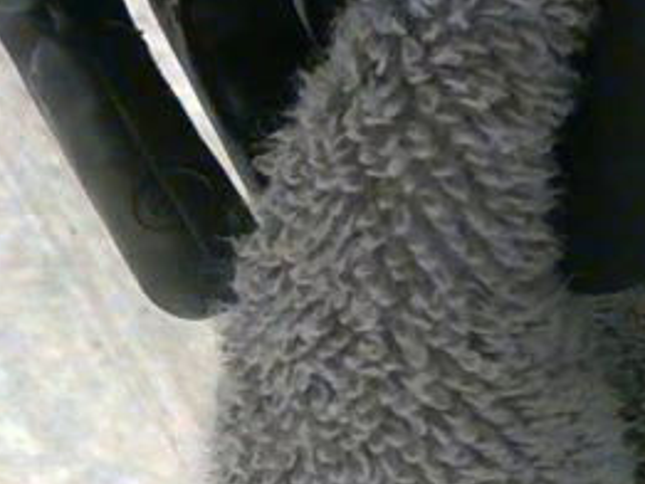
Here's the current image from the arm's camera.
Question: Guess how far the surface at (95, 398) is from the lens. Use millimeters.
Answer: 655mm

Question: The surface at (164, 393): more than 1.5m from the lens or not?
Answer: no

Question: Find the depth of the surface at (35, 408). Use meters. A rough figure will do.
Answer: 0.64m

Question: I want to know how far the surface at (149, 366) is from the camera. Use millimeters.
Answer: 670mm

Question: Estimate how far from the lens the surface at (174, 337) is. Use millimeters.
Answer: 677mm

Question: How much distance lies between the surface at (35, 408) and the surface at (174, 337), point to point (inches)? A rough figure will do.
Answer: 4in

